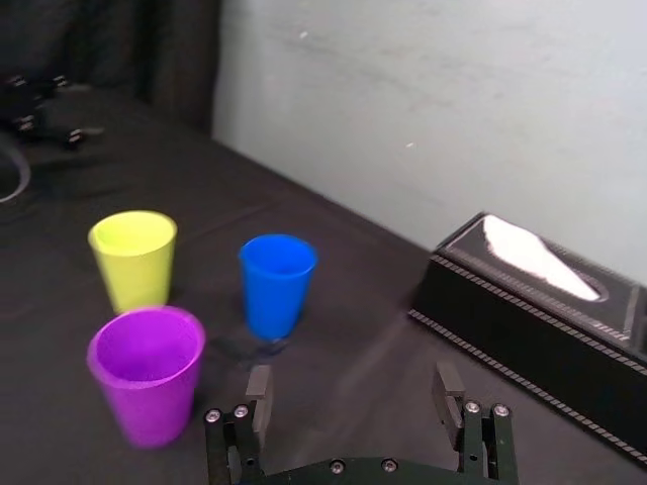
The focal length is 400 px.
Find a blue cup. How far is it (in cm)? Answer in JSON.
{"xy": [279, 262], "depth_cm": 38.3}
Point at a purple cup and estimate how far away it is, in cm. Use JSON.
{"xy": [145, 354], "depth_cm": 28.0}
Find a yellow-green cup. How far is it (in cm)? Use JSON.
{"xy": [133, 241], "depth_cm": 36.6}
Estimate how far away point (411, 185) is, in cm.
82.7
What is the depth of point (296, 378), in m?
0.34
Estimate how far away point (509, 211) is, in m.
0.72
